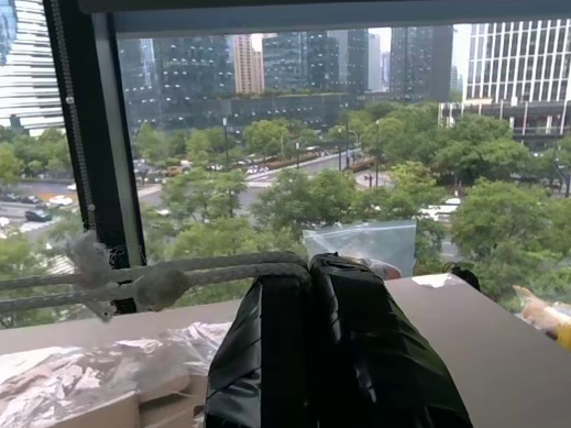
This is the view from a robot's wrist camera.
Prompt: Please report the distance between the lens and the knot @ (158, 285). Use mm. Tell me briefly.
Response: The knot @ (158, 285) appears at a camera distance of 83 millimeters.

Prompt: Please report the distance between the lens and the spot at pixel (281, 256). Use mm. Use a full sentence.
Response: The spot at pixel (281, 256) appears at a camera distance of 88 millimeters.

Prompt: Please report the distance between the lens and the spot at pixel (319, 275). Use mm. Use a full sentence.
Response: The spot at pixel (319, 275) appears at a camera distance of 82 millimeters.

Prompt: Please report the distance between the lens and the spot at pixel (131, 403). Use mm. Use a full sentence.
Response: The spot at pixel (131, 403) appears at a camera distance of 312 millimeters.

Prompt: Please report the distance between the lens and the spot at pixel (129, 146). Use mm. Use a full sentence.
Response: The spot at pixel (129, 146) appears at a camera distance of 802 millimeters.

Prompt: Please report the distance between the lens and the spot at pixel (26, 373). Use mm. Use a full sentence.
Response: The spot at pixel (26, 373) appears at a camera distance of 382 millimeters.

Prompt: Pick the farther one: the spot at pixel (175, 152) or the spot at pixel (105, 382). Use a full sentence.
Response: Of the spot at pixel (175, 152) and the spot at pixel (105, 382), the more remote from the camera is the spot at pixel (175, 152).

